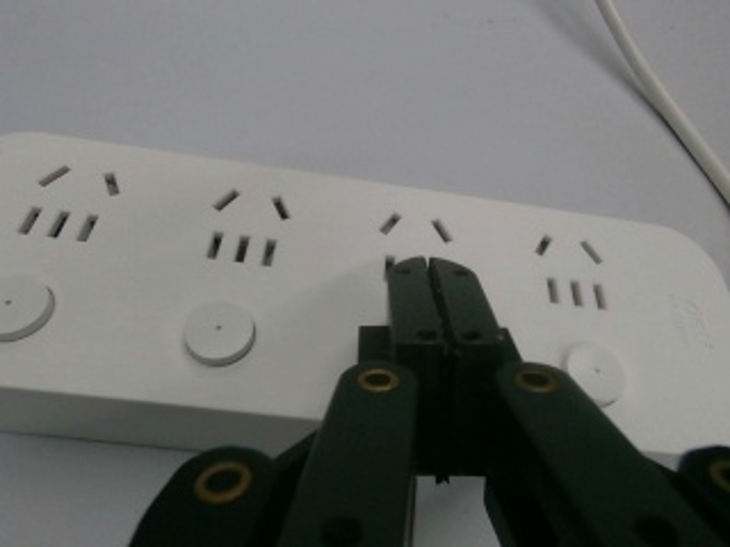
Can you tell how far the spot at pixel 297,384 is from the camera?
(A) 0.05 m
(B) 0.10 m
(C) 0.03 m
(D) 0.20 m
(B)

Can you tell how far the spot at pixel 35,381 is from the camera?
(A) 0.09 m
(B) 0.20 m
(A)

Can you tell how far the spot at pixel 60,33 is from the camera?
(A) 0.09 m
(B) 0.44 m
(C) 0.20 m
(C)

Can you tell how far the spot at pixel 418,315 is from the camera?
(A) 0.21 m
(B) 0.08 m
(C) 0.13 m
(B)

